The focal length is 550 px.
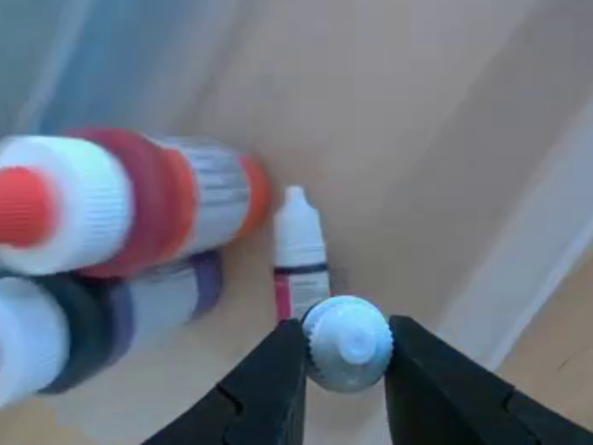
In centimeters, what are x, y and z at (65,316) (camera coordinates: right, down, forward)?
(-5.8, 2.4, 13.5)

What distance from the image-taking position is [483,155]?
17.0 centimetres

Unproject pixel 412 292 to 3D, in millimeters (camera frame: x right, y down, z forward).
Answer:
(37, 23, 178)

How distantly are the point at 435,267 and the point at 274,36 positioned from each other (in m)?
0.092

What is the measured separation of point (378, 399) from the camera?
184 millimetres

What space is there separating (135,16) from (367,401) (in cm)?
15.7

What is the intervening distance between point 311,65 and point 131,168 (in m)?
0.079

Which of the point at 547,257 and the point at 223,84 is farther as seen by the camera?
the point at 223,84

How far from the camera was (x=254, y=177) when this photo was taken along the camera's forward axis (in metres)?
0.177

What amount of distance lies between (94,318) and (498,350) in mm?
122

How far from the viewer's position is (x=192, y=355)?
0.659ft

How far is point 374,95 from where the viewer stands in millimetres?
177

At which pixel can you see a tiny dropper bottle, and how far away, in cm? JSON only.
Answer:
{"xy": [345, 342], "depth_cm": 9.2}

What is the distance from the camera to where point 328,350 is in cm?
9.3

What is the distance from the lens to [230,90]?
18.9cm

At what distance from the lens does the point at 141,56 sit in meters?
0.196

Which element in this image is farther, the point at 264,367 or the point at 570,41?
the point at 570,41

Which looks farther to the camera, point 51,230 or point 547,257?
point 547,257
